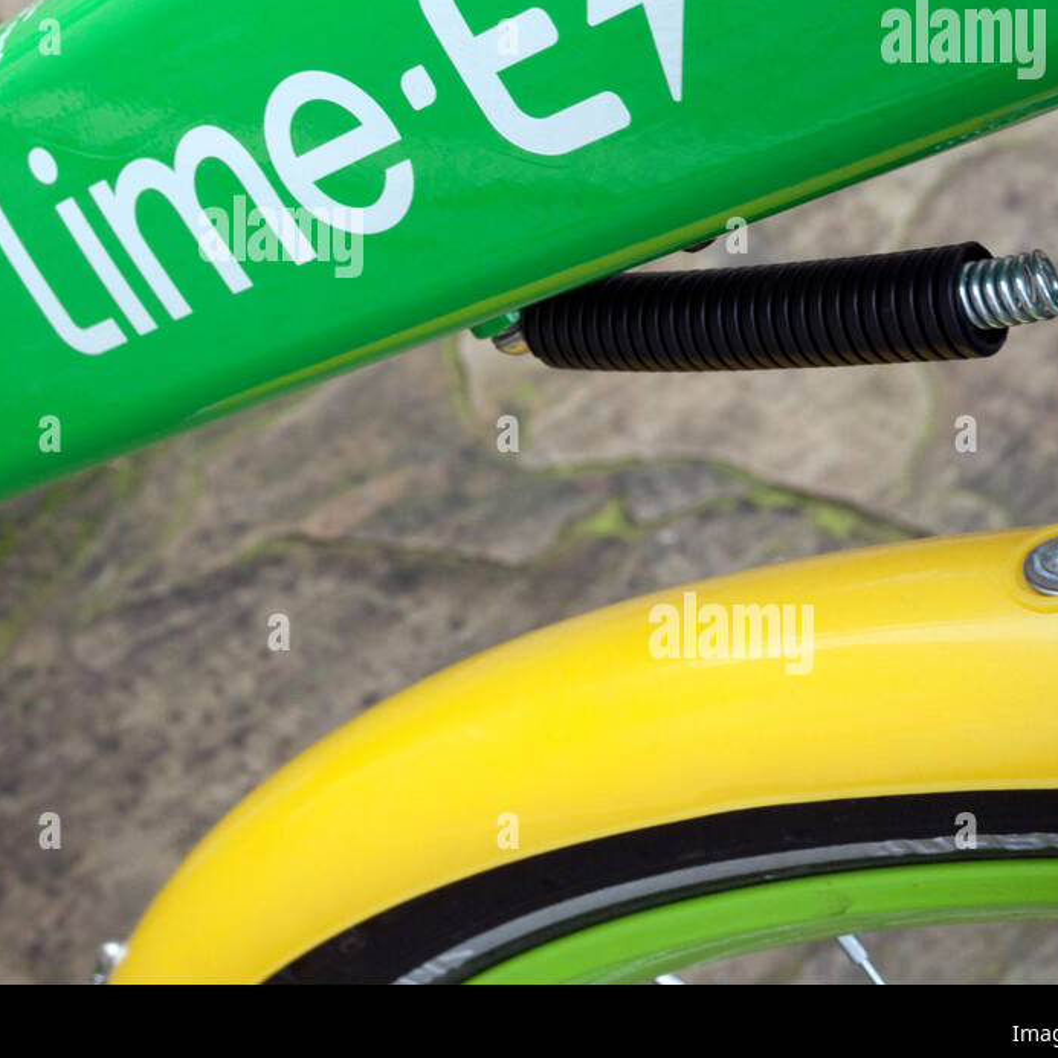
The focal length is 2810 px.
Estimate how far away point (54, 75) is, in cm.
76.1
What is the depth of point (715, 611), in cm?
74.1
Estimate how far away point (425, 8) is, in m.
0.689
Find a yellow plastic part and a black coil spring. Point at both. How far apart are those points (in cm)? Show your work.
Yellow plastic part: at (725, 733), depth ~ 72.5 cm
Black coil spring: at (765, 316), depth ~ 73.5 cm
Difference in the image plane ~ 10.8 cm
Depth difference = 73.5 - 72.5 = 1.0 cm
Distance = sqrt(difference in the image plane**2 + depth difference**2) = sqrt(10.8**2 + 1.0**2) = 10.8 cm
